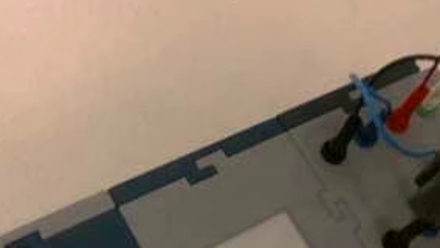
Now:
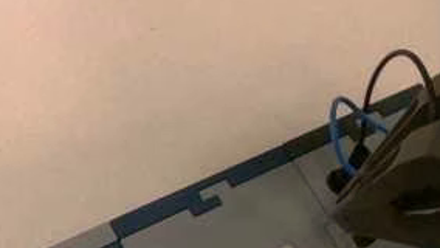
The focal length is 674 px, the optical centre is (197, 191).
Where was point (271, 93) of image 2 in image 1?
[269, 73]
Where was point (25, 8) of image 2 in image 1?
out of view
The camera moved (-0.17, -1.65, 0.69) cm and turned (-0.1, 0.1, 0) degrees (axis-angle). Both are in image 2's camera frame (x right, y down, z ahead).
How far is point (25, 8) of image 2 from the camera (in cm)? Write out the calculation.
Match in image 1: out of view, so can't triangulate
Depth: about 46.0 cm
